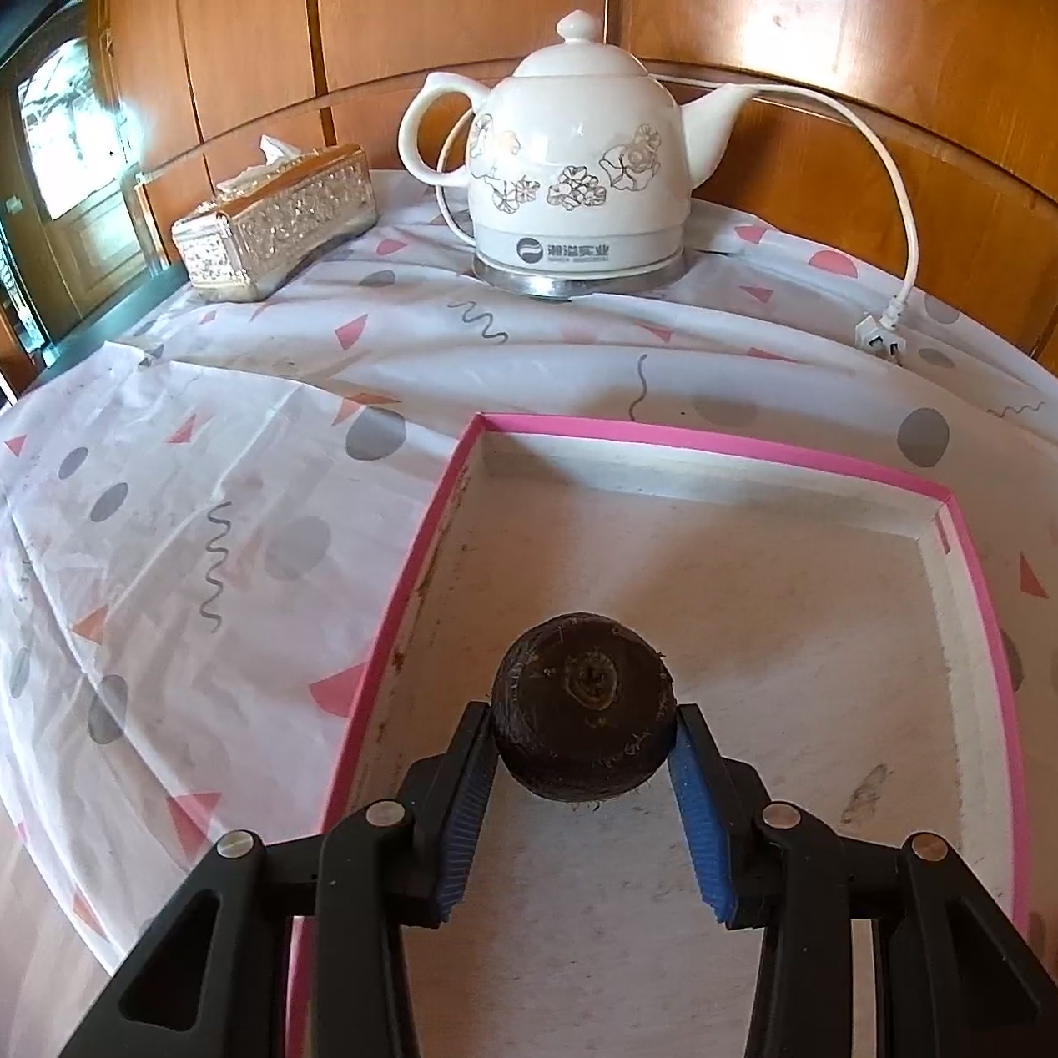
A grasp on the dark brown round fruit @ (581, 694) requires a jaw opening of about 3.9 centimetres.
The distance from the camera to the patterned cloth @ (183, 544) comes out to 18.4 centimetres.
